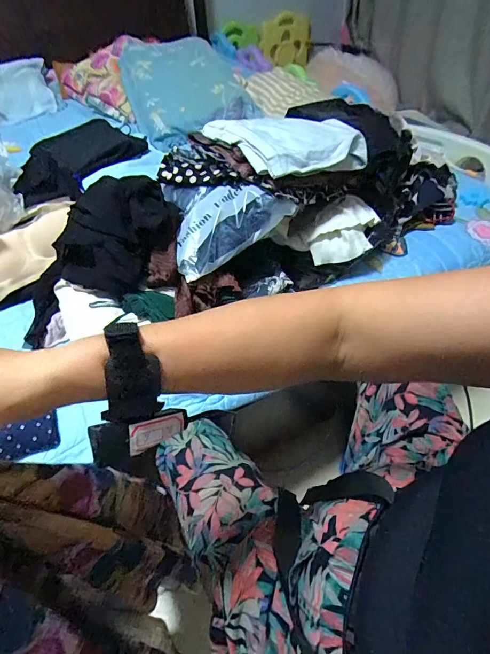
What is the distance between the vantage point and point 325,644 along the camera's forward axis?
31.6cm

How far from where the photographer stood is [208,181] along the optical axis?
705mm

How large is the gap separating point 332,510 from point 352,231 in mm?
533

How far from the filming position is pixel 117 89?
1481 mm

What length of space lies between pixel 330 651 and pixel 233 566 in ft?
0.51

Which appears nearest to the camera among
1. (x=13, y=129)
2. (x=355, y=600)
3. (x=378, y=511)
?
(x=355, y=600)

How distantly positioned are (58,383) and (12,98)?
6.013ft

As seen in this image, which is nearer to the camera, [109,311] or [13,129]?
[109,311]

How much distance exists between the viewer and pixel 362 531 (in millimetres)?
352

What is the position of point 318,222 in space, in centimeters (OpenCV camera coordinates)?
(14.7, -21.0, 74.1)

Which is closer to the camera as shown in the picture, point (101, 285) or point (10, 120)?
point (101, 285)

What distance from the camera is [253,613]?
41.4cm

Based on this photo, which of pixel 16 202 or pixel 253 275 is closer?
pixel 253 275

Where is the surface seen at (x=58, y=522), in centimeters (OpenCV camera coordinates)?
(-17.5, 18.3, 34.8)

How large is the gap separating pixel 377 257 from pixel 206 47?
1.17 meters

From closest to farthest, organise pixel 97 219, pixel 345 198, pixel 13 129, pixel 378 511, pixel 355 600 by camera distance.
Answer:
pixel 355 600
pixel 378 511
pixel 97 219
pixel 345 198
pixel 13 129

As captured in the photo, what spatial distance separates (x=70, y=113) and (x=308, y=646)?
1929 millimetres

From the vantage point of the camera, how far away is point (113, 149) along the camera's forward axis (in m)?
1.16

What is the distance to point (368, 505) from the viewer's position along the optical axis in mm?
373

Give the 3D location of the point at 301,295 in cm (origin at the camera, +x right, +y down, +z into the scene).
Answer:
(4.7, -2.6, 30.4)

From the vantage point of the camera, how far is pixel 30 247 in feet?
2.65

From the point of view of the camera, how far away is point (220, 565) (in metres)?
0.45

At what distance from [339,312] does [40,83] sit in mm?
1898
